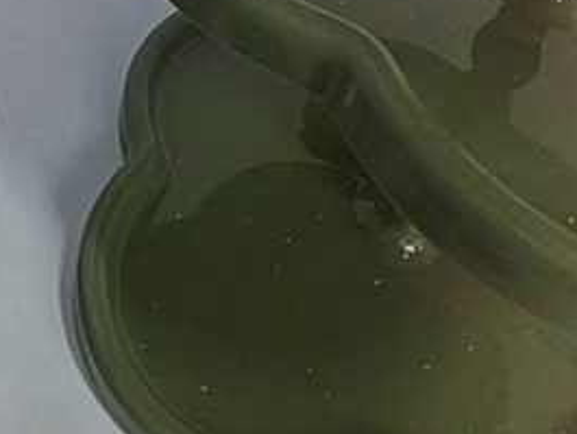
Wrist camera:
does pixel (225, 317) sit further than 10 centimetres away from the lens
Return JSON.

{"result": true}

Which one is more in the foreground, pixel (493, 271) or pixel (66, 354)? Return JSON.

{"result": "pixel (493, 271)"}

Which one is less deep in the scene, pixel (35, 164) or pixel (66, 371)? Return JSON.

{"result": "pixel (66, 371)"}

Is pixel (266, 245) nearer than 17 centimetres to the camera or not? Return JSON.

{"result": false}

